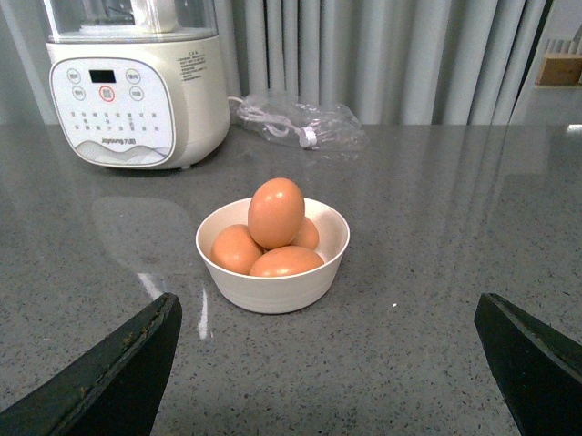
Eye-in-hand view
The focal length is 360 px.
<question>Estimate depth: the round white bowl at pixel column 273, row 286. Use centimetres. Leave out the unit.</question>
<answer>23.4</answer>
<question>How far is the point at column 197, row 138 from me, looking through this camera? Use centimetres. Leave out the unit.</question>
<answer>46.9</answer>
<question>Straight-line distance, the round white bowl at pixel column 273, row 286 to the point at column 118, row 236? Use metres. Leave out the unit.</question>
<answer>0.205</answer>
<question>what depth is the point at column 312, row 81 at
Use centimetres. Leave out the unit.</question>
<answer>66.3</answer>
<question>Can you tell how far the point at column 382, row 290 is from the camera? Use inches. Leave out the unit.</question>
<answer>11.2</answer>
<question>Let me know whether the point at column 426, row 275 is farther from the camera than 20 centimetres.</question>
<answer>Yes.</answer>
